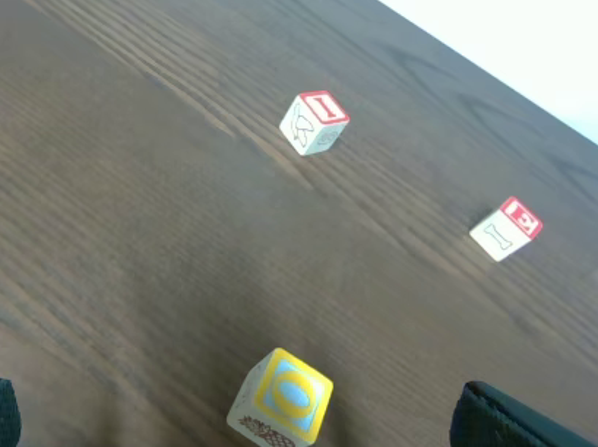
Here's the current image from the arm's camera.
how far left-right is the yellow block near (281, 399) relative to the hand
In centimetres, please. right by 2.1 cm
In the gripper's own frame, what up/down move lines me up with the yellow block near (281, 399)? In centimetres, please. down by 7.1 cm
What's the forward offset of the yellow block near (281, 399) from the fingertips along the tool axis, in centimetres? approximately 7.2 cm
